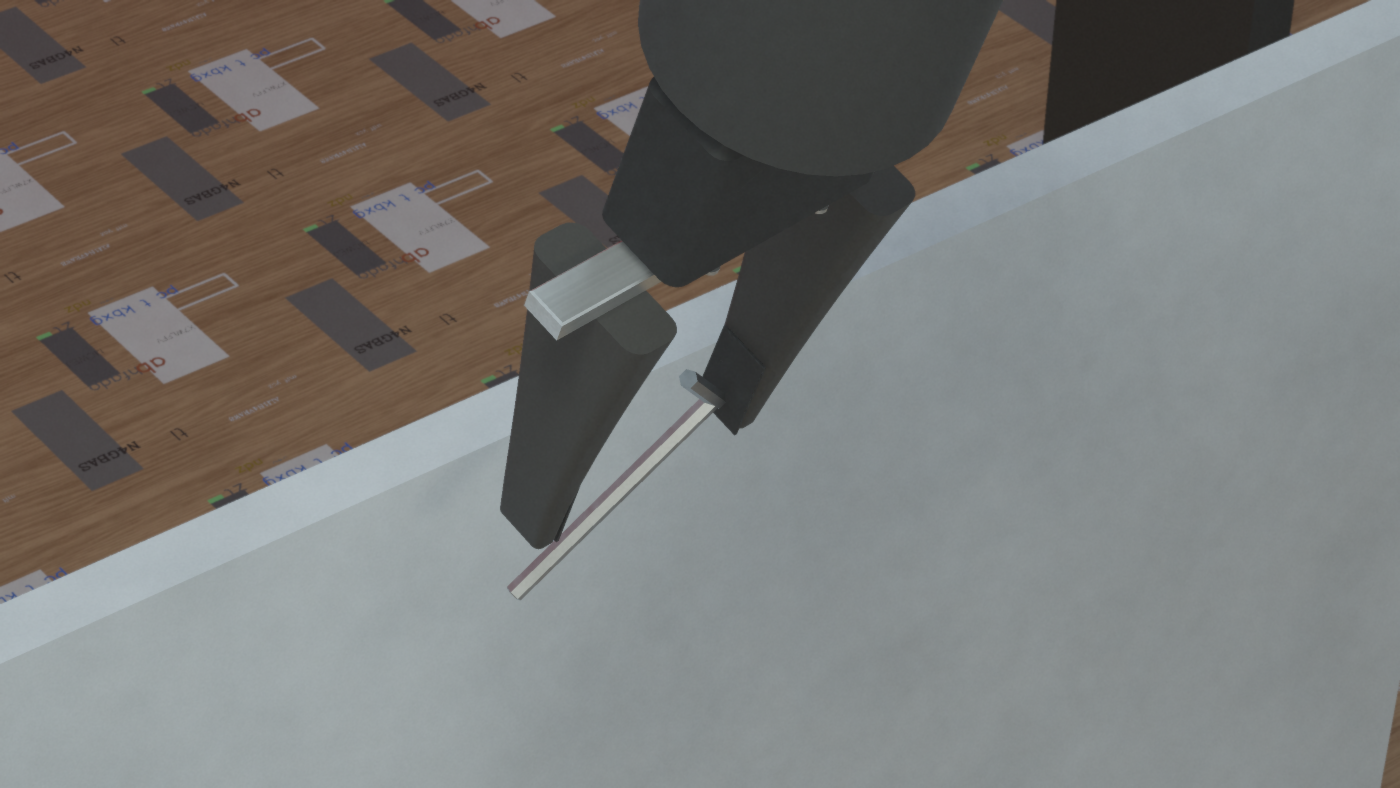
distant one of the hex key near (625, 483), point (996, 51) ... Point (996, 51)
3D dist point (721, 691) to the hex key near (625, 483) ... 0.249 m
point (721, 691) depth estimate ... 1.211 m
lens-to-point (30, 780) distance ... 1.038 m
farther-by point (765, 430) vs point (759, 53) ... 0.356 m
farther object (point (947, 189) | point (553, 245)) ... Point (947, 189)
